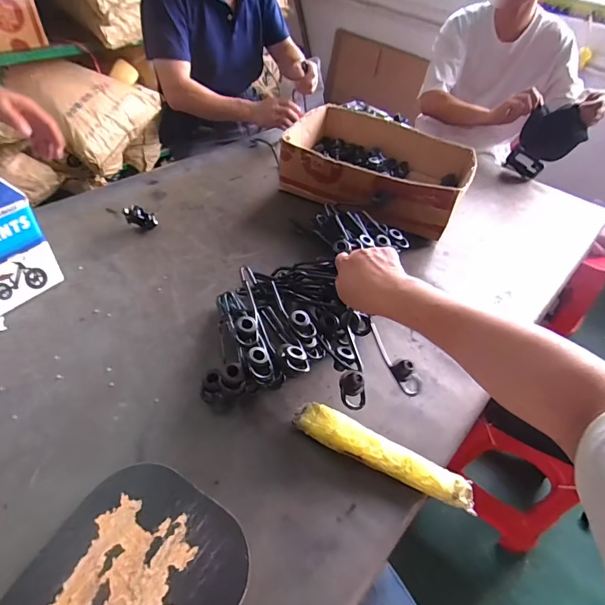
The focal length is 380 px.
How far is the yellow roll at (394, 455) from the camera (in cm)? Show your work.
Endpoints: (297, 411), (473, 499)
Physical span ≈ 26.6 cm
Span in the image = √((473 - 297)² + (499 - 411)²) = 197 px
Depth = focal length · physical span / span in the image = 380 · 26.6 / 197 = 51.3 cm
